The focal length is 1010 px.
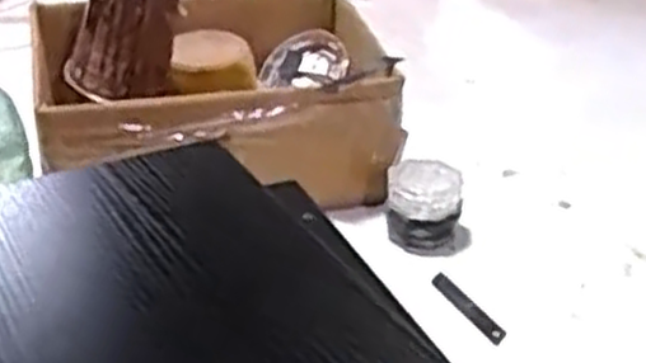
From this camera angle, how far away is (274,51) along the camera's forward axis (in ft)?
3.692

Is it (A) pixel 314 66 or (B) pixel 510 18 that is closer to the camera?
(A) pixel 314 66

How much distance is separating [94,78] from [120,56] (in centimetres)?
3.0

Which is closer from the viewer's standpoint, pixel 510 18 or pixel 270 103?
pixel 270 103

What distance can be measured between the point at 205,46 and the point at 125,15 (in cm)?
15.7

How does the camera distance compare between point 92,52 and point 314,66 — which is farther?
point 314,66

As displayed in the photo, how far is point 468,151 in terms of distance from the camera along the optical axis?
1103 mm

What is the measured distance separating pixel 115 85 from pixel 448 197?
0.314 meters

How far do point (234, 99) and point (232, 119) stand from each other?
0.024 metres

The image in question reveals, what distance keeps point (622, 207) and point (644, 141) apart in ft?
0.546

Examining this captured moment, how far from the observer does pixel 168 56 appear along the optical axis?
989 millimetres

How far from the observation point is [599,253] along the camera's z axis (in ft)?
2.989

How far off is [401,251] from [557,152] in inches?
9.16

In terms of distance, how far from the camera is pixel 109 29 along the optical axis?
920 mm

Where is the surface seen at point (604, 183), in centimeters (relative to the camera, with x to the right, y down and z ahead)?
(28.6, 0.2, 100.1)

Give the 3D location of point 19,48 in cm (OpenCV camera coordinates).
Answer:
(-37.7, -16.6, 131.2)

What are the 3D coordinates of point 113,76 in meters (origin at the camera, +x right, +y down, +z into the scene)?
(-0.185, -0.093, 0.926)

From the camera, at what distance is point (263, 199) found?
643 mm

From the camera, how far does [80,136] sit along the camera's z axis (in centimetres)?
84.5

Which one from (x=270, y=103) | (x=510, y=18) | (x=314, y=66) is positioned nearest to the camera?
(x=270, y=103)

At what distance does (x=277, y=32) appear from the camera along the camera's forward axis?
1.129 meters

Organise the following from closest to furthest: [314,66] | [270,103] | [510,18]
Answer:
[270,103]
[314,66]
[510,18]

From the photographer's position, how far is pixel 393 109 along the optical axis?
0.924 metres
